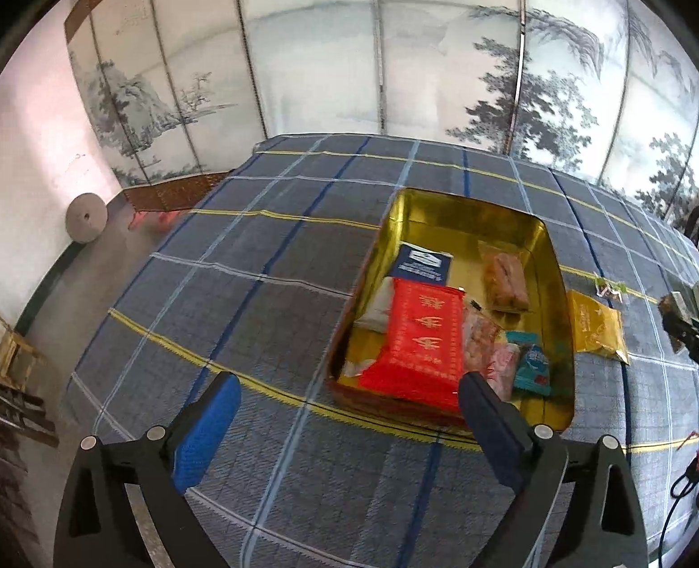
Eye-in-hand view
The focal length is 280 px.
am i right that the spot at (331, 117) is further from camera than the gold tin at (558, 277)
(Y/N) Y
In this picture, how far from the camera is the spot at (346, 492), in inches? 5.9 in
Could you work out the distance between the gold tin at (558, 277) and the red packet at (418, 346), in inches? 6.4 in
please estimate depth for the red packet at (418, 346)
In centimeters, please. 16.2 cm
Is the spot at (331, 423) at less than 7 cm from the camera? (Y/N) N
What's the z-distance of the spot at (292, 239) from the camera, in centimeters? 32.9 cm
